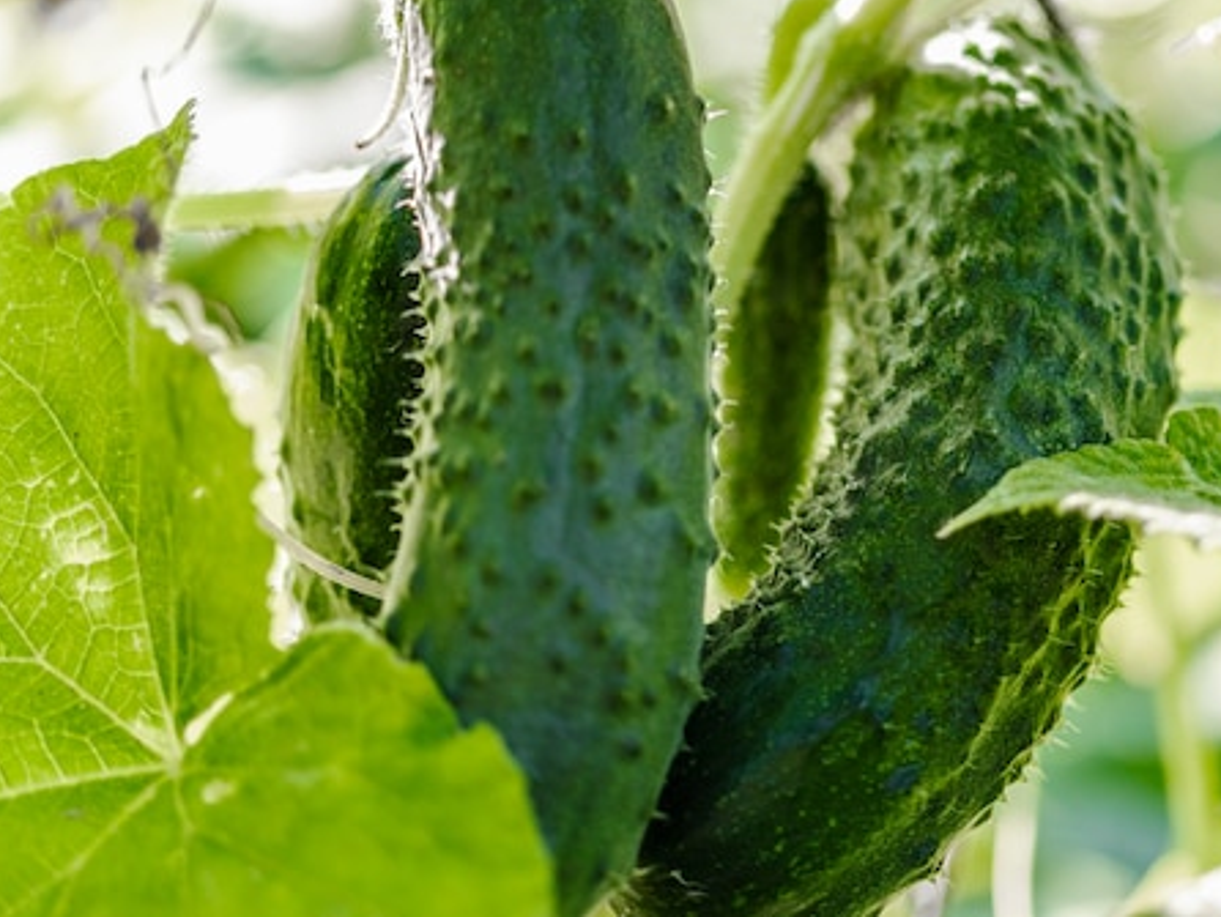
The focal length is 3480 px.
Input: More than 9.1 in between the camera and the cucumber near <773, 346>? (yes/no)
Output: Yes
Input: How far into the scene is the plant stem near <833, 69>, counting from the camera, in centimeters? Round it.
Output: 43 cm
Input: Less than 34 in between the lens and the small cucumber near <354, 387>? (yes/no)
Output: Yes
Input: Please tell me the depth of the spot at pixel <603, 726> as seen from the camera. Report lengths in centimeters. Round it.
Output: 33 cm
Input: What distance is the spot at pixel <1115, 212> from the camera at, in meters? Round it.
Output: 0.40 m
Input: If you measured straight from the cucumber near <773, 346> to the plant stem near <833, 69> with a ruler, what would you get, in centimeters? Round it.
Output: 4 cm
